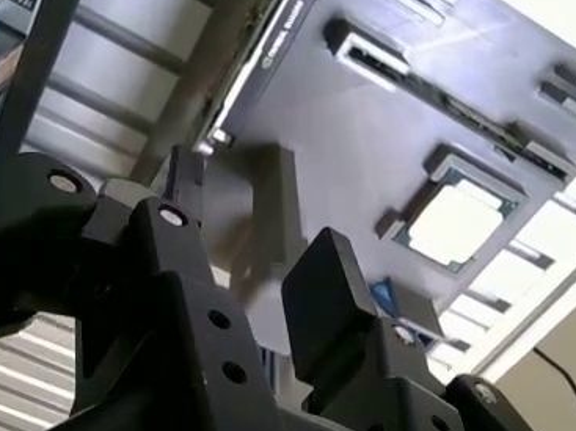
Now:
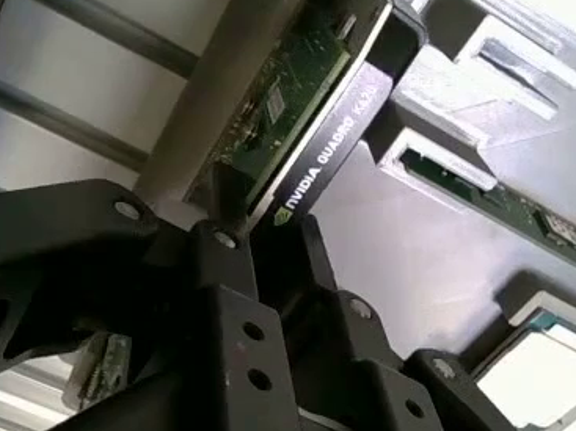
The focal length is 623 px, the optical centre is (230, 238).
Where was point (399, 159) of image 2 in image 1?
[348, 54]
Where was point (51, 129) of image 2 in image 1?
[119, 44]
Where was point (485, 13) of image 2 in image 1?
out of view
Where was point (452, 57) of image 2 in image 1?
out of view
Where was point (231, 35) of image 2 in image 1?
out of view
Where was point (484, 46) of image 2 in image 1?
out of view
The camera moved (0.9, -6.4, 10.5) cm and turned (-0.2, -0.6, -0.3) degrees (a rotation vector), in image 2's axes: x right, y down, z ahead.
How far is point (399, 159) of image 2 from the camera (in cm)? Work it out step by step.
Match in image 1: (348, 54)
Lens distortion: small
Corrected for the turn = (348, 54) rotated by (0.2, 0.6, 0.3) degrees = (356, 52)
Shift in y = 52 − 159 = -107 px
Pixels from centre = 52 − 238 = -186 px
Depth = (focal length × move down − pixels from centre × move ahead) ÷ shift = (623 × (-6.4) − (-186) × 10.5) ÷ (-107) = (-3987.2 − (-1953)) ÷ (-107) = -2034.2 ÷ (-107) = 19.0 cm
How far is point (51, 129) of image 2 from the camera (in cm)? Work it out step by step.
Match in image 1: (119, 44)
Lens distortion: small
Corrected for the turn = (119, 44) rotated by (0.2, 0.6, 0.3) degrees = (127, 41)
Shift in y = 41 − 129 = -88 px
Pixels from centre = 41 − 238 = -197 px
Depth = (focal length × move down − pixels from centre × move ahead) ÷ shift = (623 × (-6.4) − (-197) × 10.5) ÷ (-88) = (-3987.2 − (-2068.5)) ÷ (-88) = -1918.7 ÷ (-88) = 21.8 cm
